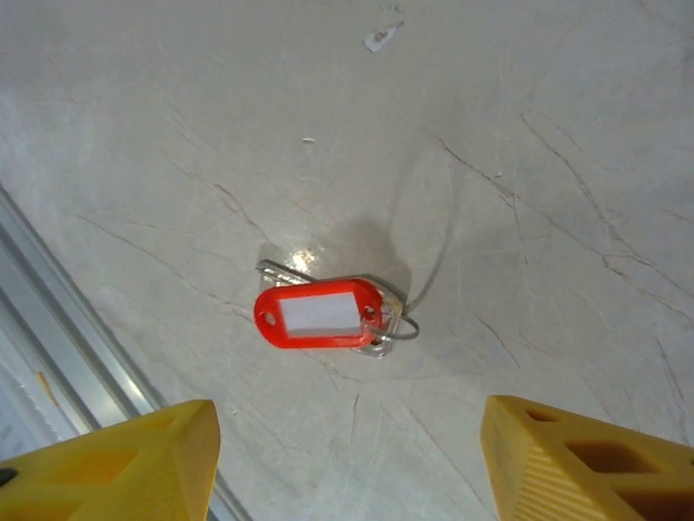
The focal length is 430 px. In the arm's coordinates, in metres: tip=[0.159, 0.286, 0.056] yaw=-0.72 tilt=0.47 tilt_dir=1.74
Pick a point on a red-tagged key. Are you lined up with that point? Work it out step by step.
Red-tagged key: pixel (331, 314)
Where the gripper would land: (401, 349)
Gap right in the picture ≈ -0.024 m
Gap up in the picture ≈ 0.009 m
Picture right, in the arm's axes = (cos(yaw), sin(yaw)) = (cos(-0.72), sin(-0.72)) = (0.752, -0.659)
Picture up, in the arm's axes = (-sin(yaw), cos(yaw)) = (0.659, 0.752)
Move = gap right × picture right + gap up × picture up = -0.024 × (0.752, -0.659) + 0.009 × (0.659, 0.752) = (-0.012, 0.023) m
Target = tip + move = (0.159, 0.286) + (-0.012, 0.023) = (0.147, 0.309) m
Length of the move = √((-0.012)² + 0.023²) = 0.026 m
Lined up (within 0.02 m)? 0.026 ≥ 0.02, so no
